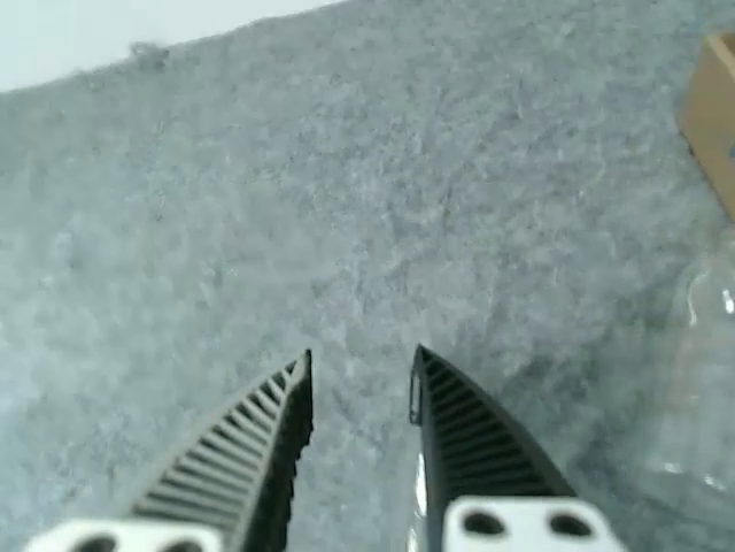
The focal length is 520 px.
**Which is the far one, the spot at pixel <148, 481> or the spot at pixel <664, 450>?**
The spot at pixel <664, 450>

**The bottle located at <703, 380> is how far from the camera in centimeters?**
18.9 cm

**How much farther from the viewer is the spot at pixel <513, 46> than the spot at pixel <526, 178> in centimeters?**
4.7 cm

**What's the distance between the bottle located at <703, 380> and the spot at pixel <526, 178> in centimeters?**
11.3 cm

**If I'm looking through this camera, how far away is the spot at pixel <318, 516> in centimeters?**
20.0 cm

